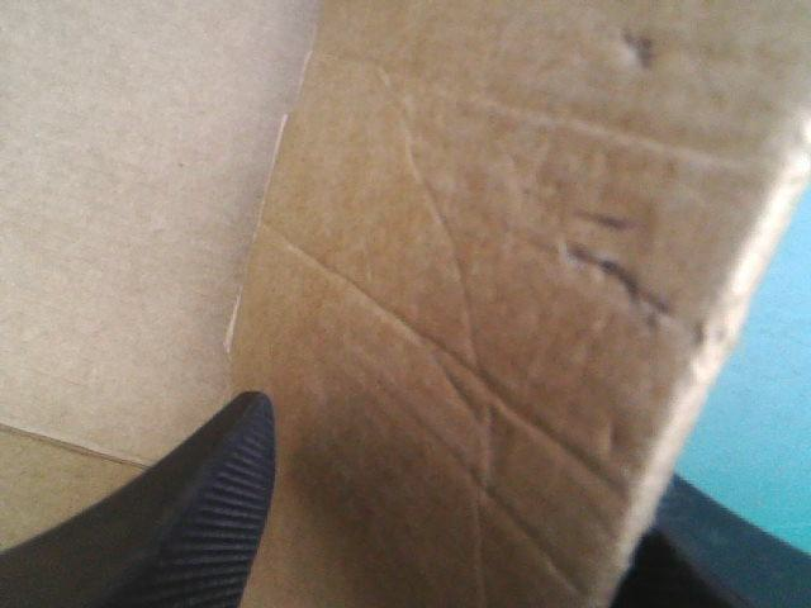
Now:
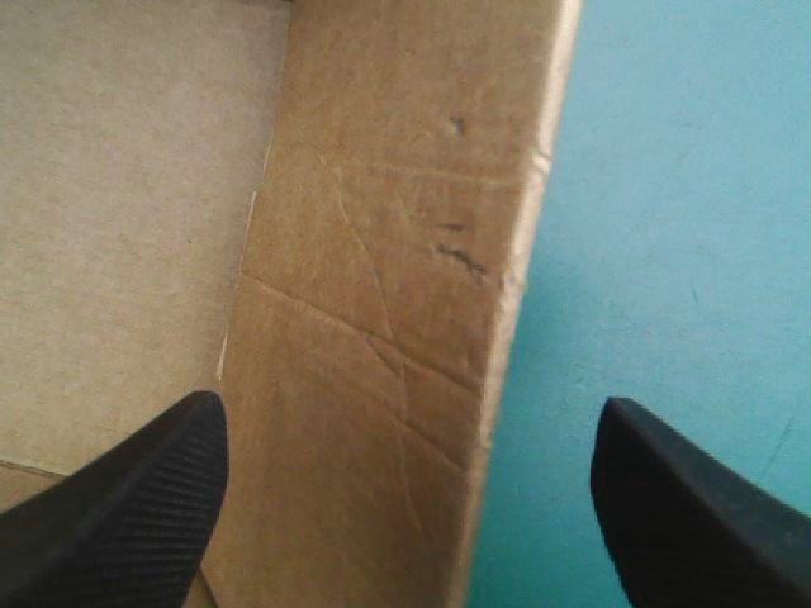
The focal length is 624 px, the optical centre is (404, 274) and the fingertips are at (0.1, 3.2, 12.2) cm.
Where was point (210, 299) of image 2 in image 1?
[205, 241]
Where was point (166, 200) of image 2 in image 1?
[151, 108]
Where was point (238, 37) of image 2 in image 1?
out of view
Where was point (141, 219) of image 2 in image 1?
[118, 130]
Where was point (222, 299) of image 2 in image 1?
[220, 242]
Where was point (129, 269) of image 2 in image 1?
[104, 193]
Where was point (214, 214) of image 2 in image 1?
[214, 132]
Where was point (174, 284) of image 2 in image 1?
[160, 218]
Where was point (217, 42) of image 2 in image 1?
out of view
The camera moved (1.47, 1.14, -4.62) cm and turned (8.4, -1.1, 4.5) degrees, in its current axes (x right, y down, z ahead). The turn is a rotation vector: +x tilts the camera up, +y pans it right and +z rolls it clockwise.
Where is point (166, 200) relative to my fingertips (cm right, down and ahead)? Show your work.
Match in image 1: (151, 108)
Lens distortion: small
Corrected for the turn = (151, 108) rotated by (-8.4, 1.1, -4.5) degrees = (163, 223)
Parallax in y = 223 − 200 = 23 px
Pixels from centre = 223 − 274 = -51 px
Depth = (focal length × move down − pixels from centre × move ahead) ÷ parallax = (624 × 1.14 − (-51) × (-4.62)) ÷ 23 = (711.36 − 235.62) ÷ 23 = 475.74 ÷ 23 = 20.7 cm
Right of the camera = (x − centre x) × depth ÷ focal length = (166 − 404) × 20.7 ÷ 624 = -7.9 cm
Down from the camera = (y − centre y) × depth ÷ focal length = (200 − 274) × 20.7 ÷ 624 = -2.5 cm
From the fingertips = (right, down, depth) − fingertips = (-7.9, -2.5, 20.7) − (0.1, 3.2, 12.2) = (-8.0, -5.7, 8.5) cm
Is that point where the fingertips would close? no
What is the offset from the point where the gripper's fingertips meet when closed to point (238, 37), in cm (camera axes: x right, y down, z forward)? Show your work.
Match in image 1: out of view, so can't triangulate
Estimated depth ≈ 19.3 cm
Right of the camera = (x − centre x) × depth ÷ focal length = (238 − 404) × 19.3 ÷ 624 = -5.1 cm
Down from the camera = (y − centre y) × depth ÷ focal length = (37 − 274) × 19.3 ÷ 624 = -7.3 cm
From the fingertips = (right, down, depth) − fingertips = (-5.1, -7.3, 19.3) − (0.1, 3.2, 12.2) = (-5.2, -10.5, 7.1) cm
Is that point where the fingertips would close? no
